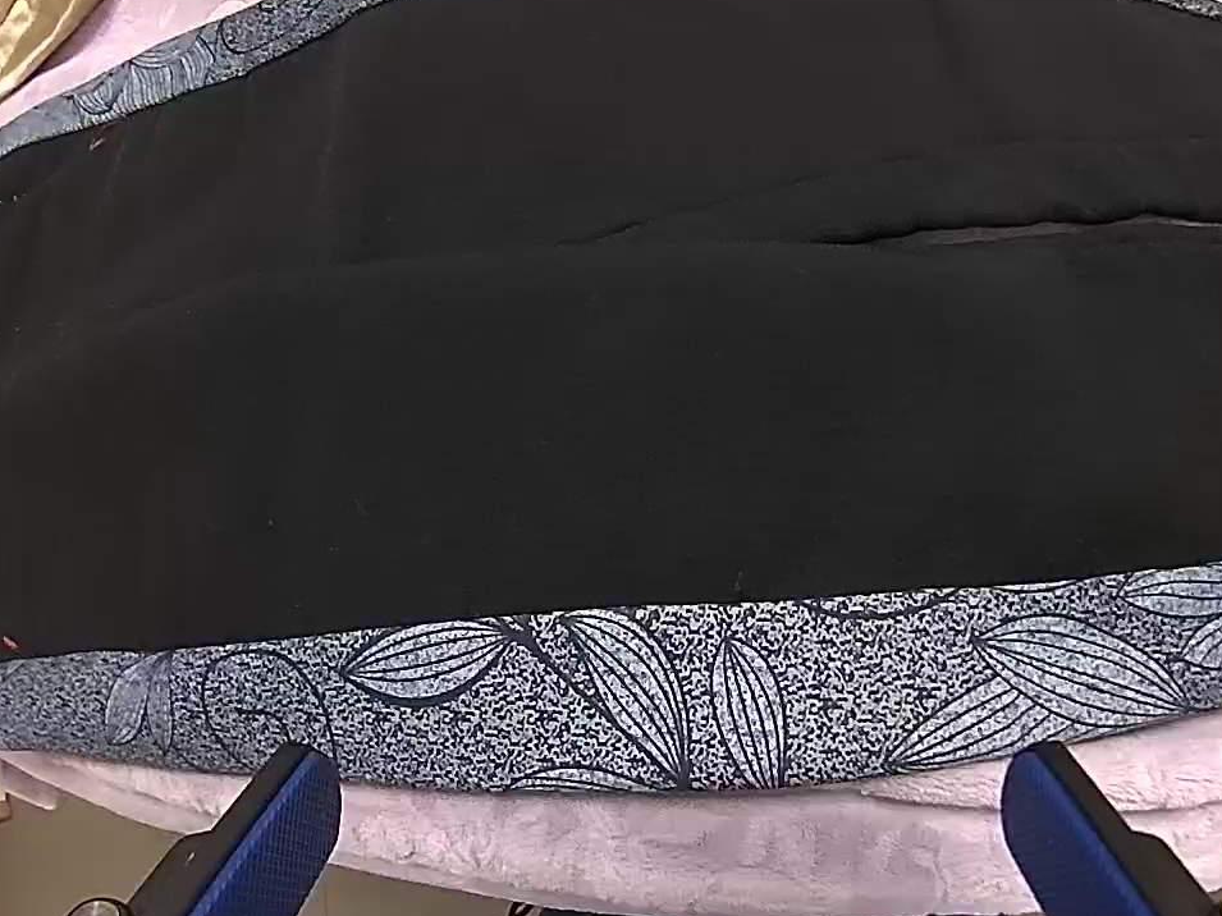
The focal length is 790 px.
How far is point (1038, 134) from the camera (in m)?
0.217
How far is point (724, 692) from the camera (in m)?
0.195
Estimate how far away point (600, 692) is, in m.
0.201
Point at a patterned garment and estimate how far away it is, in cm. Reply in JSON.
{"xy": [761, 695], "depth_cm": 19.3}
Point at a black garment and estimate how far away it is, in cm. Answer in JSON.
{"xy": [384, 325], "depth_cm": 22.9}
